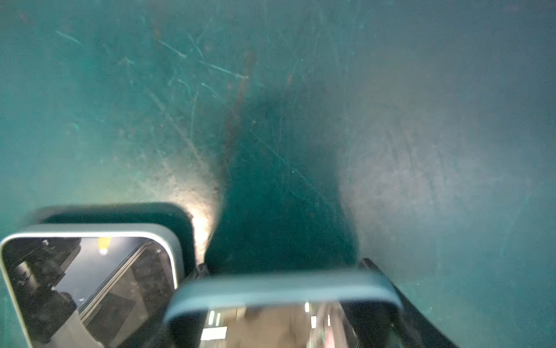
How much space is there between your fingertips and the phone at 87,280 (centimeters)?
~8.6 centimeters

